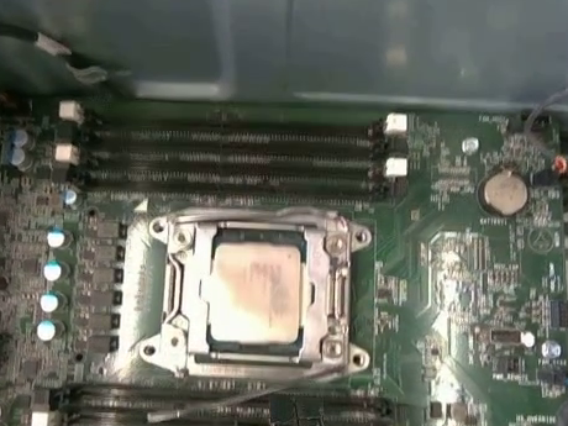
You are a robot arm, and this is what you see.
Q1. Of the surface at (266, 25) and the surface at (497, 89), which has the smaller depth?
A1. surface at (266, 25)

Q2. If I drew a straight line from the surface at (497, 89) to the motherboard located at (467, 293), how long would it be? Give it in mm. No need to be exact. Just the number.
A2. 92

Q3. Which is closer: the surface at (243, 5), the motherboard located at (467, 293)?
A3. surface at (243, 5)

Q4. Now find how far the surface at (257, 341) is from the surface at (266, 25). Give it in mm. No need to be exact. Just the number.
A4. 127

Q5. the depth at the surface at (222, 79)? Give it in mm. No need to be exact. Just the number.
A5. 225

Q6. Distance of the surface at (257, 341) from the lens? Give it in mm. No need to be exact. Just the number.
A6. 211

Q7. Give me the direct distance from the surface at (243, 5) to the surface at (94, 156). Give it in mm. No need to be exact. Just the number.
A7. 105

Q8. At what distance from the camera does the surface at (69, 263) appear? Give it in mm. No need to be exact. Just the number.
A8. 221

